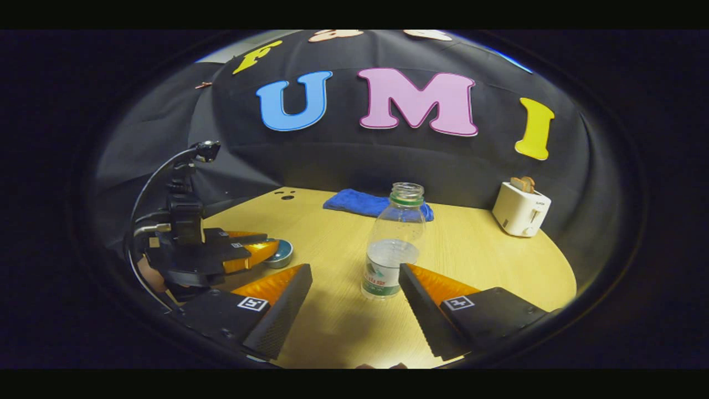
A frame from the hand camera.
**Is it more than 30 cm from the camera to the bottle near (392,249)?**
no

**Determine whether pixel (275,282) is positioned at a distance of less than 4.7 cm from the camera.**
no

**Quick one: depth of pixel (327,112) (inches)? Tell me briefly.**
Pixel (327,112) has a depth from the camera of 21.3 in.

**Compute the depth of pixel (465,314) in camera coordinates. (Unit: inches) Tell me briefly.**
Pixel (465,314) lies at roughly 2.4 in from the camera.

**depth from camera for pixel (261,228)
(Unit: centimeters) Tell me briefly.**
From the lens, pixel (261,228) is about 48.6 cm away.

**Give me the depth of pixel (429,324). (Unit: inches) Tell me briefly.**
Seen from the camera, pixel (429,324) lies at a depth of 3.0 in.

